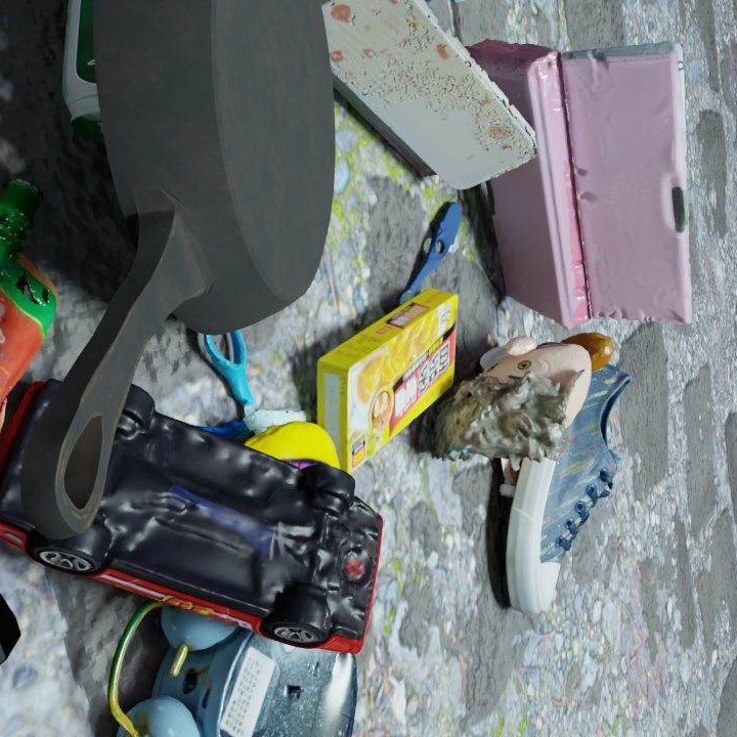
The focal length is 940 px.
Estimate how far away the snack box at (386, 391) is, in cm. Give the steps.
Edges: (316, 419), (457, 300)
True size: about 12.5 cm
Size in pixels = sqrt((457 - 316)^2 + (419 - 300)^2) = 185 px
Distance from the camera = focal length * true size / size in pixels = 940 * 12.5 / 185 = 63.5 cm
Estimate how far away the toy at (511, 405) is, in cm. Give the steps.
Edges: (432, 453), (612, 341)
True size: about 16.1 cm
Size in pixels = sqrt((612 - 432)^2 + (453 - 341)^2) = 212 px
Distance from the camera = focal length * true size / size in pixels = 940 * 16.1 / 212 = 71.4 cm
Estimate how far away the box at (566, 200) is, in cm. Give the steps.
Edges: (575, 52), (575, 327)
True size: about 21.4 cm
Size in pixels = 327 - 52 = 275 px
Distance from the camera = focal length * true size / size in pixels = 940 * 21.4 / 275 = 73.1 cm
